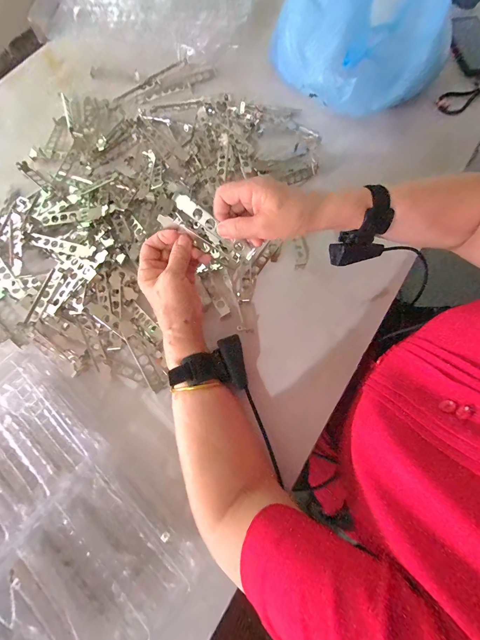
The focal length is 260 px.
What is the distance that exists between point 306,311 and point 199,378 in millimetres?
205

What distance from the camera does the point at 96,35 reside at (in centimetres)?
53.4

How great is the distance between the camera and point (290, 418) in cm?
37.4

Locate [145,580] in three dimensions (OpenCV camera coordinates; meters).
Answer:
(-0.103, 0.284, 0.286)

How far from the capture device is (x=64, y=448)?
328 mm

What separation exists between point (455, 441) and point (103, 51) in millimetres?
867

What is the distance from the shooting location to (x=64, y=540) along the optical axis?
30.1 cm

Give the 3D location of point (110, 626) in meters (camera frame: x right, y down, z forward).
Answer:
(-0.137, 0.325, 0.279)

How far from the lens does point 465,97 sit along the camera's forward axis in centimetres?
56.6

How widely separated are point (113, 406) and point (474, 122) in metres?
0.896

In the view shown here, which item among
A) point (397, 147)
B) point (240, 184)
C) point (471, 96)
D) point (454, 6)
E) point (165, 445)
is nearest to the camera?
point (240, 184)

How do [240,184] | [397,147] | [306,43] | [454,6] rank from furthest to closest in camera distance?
[454,6], [397,147], [306,43], [240,184]

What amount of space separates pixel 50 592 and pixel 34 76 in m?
0.859

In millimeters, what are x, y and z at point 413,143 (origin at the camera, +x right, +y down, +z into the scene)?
(343, -350, 520)

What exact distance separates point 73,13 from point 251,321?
714mm

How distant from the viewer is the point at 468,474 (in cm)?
19.1

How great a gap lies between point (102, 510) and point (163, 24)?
833 millimetres

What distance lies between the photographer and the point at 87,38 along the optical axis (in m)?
0.539

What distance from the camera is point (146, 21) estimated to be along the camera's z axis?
513 millimetres

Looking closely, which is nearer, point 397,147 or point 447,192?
point 447,192

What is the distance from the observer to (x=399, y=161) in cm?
51.8

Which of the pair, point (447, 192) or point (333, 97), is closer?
point (447, 192)

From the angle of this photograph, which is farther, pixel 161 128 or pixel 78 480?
pixel 161 128
